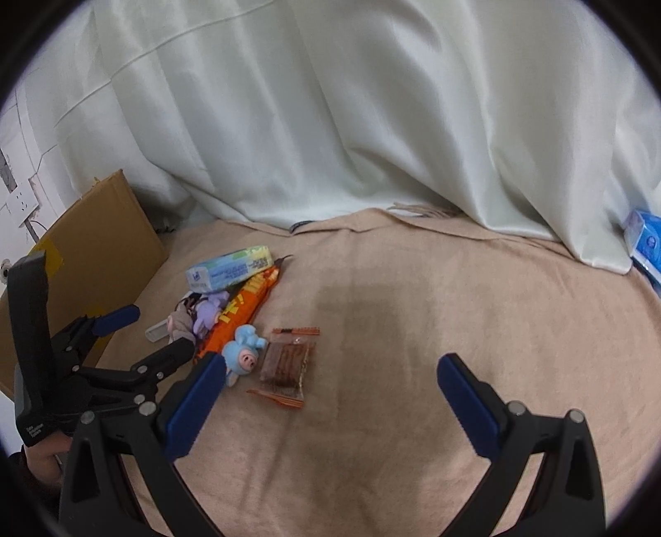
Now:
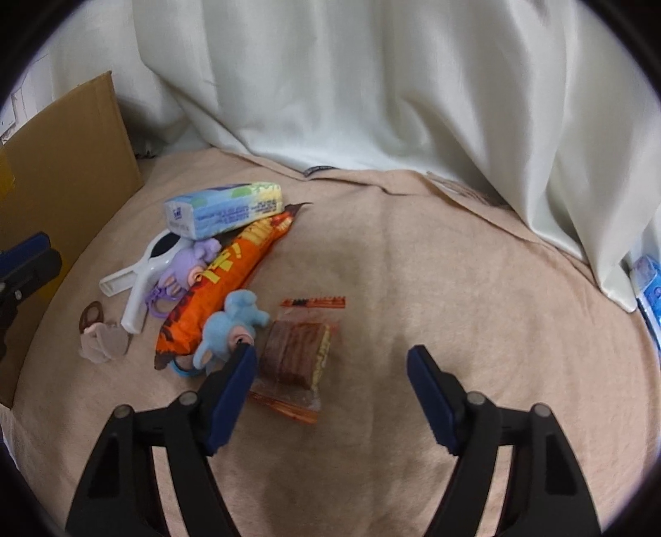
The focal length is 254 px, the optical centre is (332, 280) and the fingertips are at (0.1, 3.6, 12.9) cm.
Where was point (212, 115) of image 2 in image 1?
[211, 194]
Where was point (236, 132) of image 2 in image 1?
[234, 204]
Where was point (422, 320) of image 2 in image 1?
[378, 327]
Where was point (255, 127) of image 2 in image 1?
[247, 198]
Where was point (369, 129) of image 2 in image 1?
[336, 180]
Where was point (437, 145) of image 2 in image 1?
[393, 179]
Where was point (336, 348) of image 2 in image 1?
[312, 357]
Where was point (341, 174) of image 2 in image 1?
[315, 225]
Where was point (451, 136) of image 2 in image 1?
[398, 168]
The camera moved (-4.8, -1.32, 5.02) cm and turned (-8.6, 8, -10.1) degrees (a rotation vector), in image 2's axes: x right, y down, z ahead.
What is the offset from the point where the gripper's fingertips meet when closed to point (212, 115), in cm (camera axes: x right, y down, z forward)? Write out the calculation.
Same point in image 1: (211, 194)
Lens distortion: too large to triangulate
Estimated depth ≈ 20.9 cm
Right of the camera ≈ -13.1 cm
Down from the camera ≈ -18.0 cm
From the fingertips = (right, down, depth) - fingertips = (-13.1, -18.0, 20.9) - (0.1, 3.6, 12.9) = (-13.2, -21.6, 8.0) cm
If I closed now, would that point be between the fingertips? no
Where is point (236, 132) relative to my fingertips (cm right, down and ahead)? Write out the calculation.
Same point in image 1: (234, 204)
Lens distortion: too large to triangulate
Estimated depth ≈ 23.1 cm
Right of the camera ≈ -10.6 cm
Down from the camera ≈ -16.4 cm
From the fingertips = (right, down, depth) - fingertips = (-10.6, -16.4, 23.1) - (0.1, 3.6, 12.9) = (-10.7, -20.0, 10.2) cm
If I closed now, would that point be between the fingertips? no
